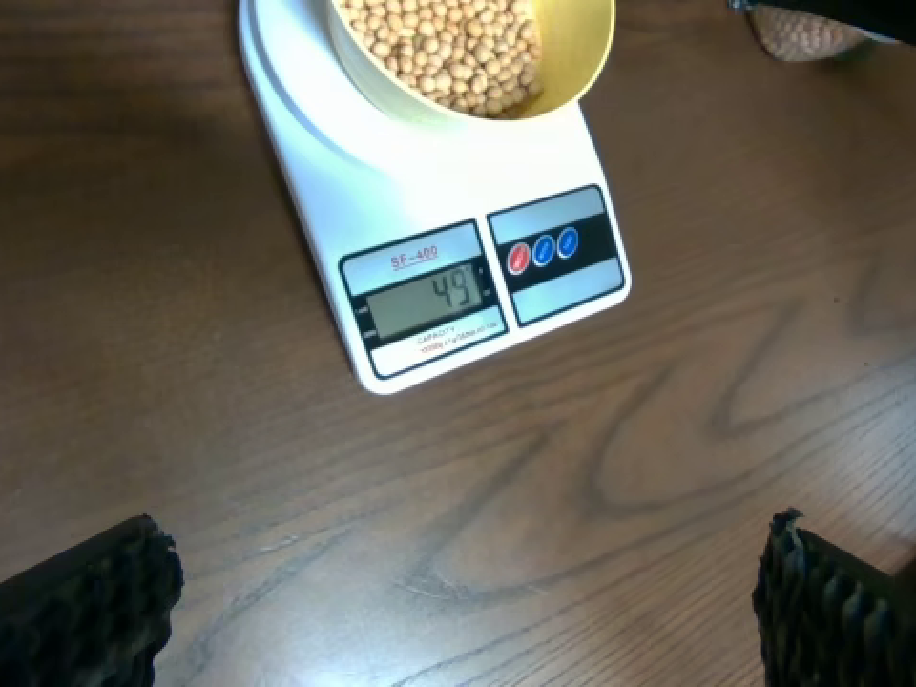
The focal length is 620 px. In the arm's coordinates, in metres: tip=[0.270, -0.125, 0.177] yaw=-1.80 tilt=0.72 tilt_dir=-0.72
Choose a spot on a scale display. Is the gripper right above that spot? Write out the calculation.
Scale display: at (428, 296)
Where the gripper would land: (302, 485)
Gap right in the picture ≈ 0.048 m
Gap up in the picture ≈ 0.083 m
Picture right, in the arm's axes = (cos(yaw), sin(yaw)) = (cos(-1.80), sin(-1.80)) = (-0.227, -0.974)
Picture up, in the arm's axes = (-sin(yaw), cos(yaw)) = (0.974, -0.227)
Move = gap right × picture right + gap up × picture up = 0.048 × (-0.227, -0.974) + 0.083 × (0.974, -0.227) = (0.070, -0.066) m
New position = tip + move = (0.270, -0.125) + (0.070, -0.066) = (0.340, -0.191) m
Distance to move = √(0.070² + (-0.066)²) = 0.096 m
Lined up (within 0.02 m)? 0.096 ≥ 0.02, so no
